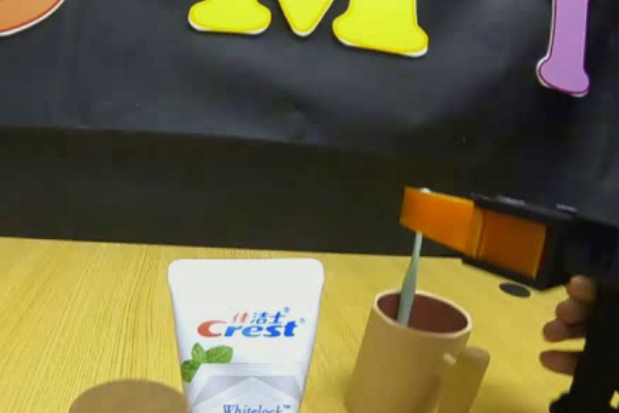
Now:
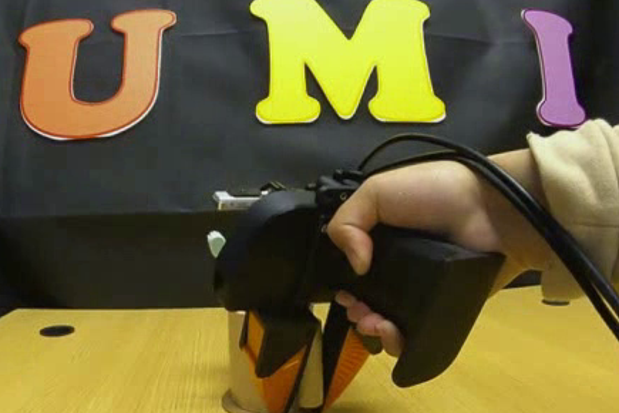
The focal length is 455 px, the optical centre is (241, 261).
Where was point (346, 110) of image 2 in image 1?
[303, 25]
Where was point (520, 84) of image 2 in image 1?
[523, 34]
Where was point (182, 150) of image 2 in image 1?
[90, 55]
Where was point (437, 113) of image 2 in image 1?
[417, 45]
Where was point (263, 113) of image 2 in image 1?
[198, 17]
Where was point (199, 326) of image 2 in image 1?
[79, 275]
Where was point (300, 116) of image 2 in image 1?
[244, 25]
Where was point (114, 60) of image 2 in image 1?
out of view
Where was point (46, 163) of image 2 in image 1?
out of view
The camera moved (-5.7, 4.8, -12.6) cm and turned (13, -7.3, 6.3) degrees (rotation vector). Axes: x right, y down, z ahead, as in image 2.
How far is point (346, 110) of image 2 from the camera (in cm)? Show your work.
In image 1: (303, 25)
Lens distortion: too large to triangulate
Depth by eye ≈ 72.6 cm
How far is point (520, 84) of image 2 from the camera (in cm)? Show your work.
In image 1: (523, 34)
Lens distortion: too large to triangulate
Depth by eye ≈ 70.6 cm
